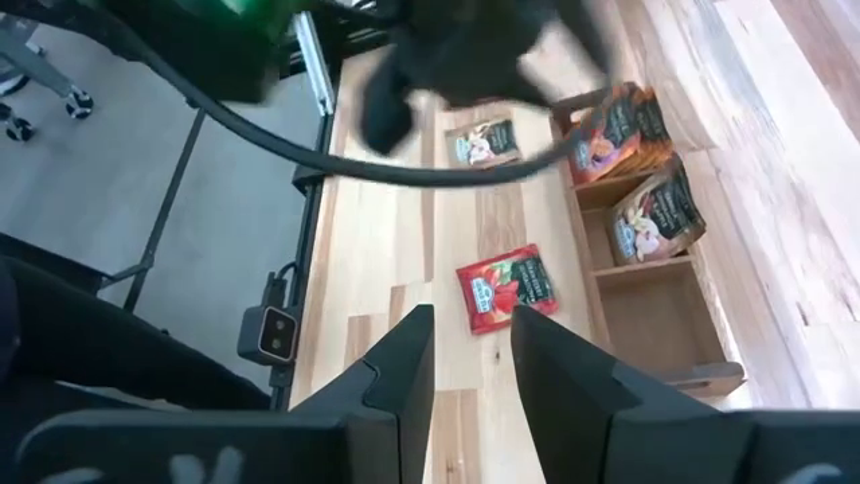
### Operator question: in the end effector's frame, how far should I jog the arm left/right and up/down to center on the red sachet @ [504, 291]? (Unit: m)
right by 0.052 meters; down by 0.114 meters

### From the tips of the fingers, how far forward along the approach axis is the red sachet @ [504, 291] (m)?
0.244 meters

